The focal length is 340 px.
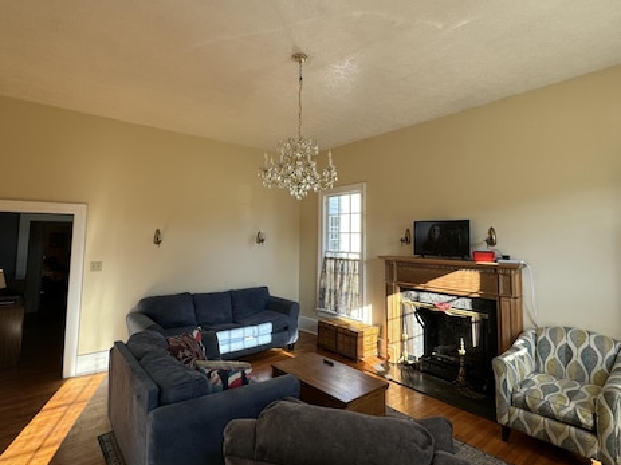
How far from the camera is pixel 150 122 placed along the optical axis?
4.72 meters

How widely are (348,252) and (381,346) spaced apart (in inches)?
60.0

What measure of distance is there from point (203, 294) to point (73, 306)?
5.04ft

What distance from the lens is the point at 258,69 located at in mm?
3080

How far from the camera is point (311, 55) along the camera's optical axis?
9.24 feet

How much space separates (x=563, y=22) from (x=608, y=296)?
2.34 meters

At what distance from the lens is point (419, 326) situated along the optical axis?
4.51m

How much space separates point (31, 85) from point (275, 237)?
386 cm

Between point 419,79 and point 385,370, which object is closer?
point 419,79

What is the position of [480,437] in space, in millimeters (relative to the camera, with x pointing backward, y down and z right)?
(-2997, 1726, 1457)

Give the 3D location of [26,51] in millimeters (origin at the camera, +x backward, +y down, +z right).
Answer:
(-2951, -1573, -2443)

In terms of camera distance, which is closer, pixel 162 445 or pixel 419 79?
pixel 162 445

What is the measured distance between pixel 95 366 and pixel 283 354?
2368mm

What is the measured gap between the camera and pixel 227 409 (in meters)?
2.23

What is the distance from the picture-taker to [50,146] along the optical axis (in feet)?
14.0

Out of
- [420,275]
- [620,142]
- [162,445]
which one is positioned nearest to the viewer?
[162,445]

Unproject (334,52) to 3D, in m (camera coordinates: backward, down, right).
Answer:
(-2.77, -1.52, 0.21)

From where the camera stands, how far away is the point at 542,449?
9.26ft

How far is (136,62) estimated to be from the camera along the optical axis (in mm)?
3042

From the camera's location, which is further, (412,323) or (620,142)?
(412,323)

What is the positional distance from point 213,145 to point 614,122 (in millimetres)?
5034

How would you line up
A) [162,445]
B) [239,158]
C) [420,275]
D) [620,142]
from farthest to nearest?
[239,158]
[420,275]
[620,142]
[162,445]

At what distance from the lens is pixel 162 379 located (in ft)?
7.27
